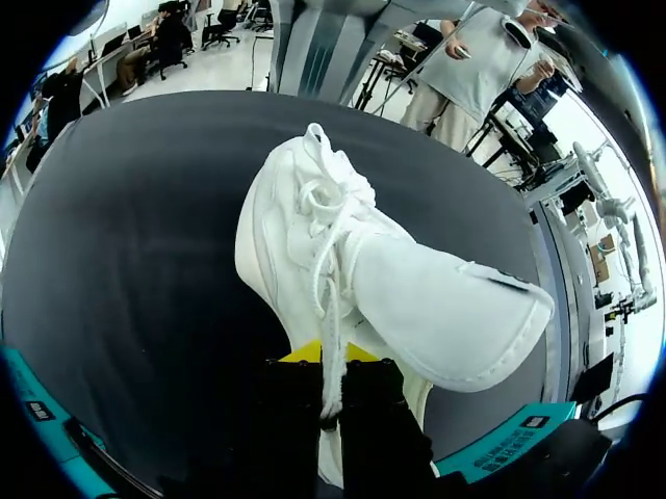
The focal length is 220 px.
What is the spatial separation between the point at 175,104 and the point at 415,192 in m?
0.516

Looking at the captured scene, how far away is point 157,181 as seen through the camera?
0.226m

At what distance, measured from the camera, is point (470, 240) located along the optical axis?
0.347m

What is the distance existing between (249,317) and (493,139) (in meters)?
4.782

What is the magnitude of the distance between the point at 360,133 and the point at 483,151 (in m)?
3.247

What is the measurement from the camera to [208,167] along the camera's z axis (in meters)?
0.256

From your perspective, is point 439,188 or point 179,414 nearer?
point 179,414

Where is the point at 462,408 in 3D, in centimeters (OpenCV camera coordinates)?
(19.5, 22.8, 22.3)

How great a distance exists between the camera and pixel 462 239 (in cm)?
33.9

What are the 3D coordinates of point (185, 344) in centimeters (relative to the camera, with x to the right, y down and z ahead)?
(-14.8, 9.2, 17.5)

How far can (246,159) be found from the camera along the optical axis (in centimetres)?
27.6

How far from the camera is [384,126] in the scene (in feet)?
1.331

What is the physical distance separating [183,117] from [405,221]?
1.429 feet

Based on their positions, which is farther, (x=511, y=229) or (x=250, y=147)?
(x=511, y=229)

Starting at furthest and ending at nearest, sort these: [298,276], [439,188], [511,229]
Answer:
[511,229] → [439,188] → [298,276]

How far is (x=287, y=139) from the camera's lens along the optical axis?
312 millimetres

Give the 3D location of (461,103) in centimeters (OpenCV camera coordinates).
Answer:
(58.4, -67.9, 68.0)

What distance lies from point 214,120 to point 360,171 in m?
0.273

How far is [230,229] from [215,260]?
4.1 cm

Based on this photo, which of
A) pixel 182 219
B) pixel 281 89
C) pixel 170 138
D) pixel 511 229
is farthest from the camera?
pixel 281 89

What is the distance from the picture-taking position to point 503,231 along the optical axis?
40.6cm

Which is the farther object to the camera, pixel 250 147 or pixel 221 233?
pixel 250 147

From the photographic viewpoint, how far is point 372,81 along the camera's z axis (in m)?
1.063
